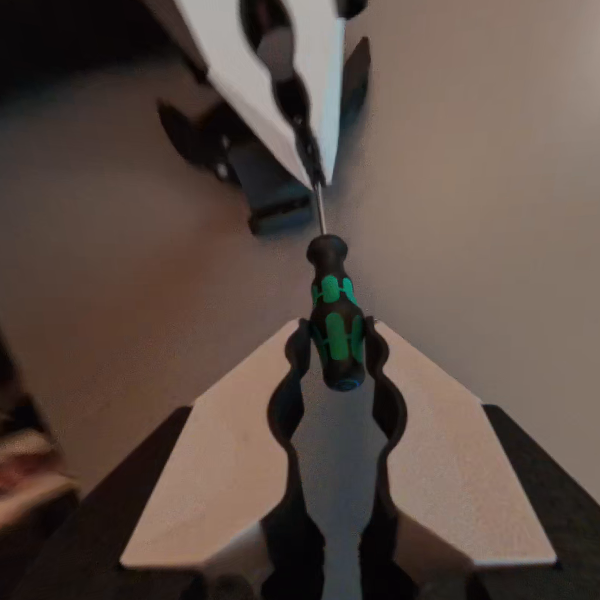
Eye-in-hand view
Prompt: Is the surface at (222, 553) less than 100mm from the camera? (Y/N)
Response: Y

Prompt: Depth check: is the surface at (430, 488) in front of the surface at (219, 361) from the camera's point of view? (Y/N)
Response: Y

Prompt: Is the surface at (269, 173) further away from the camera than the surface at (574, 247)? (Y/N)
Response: Y

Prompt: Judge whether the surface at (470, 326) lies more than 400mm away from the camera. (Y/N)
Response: N

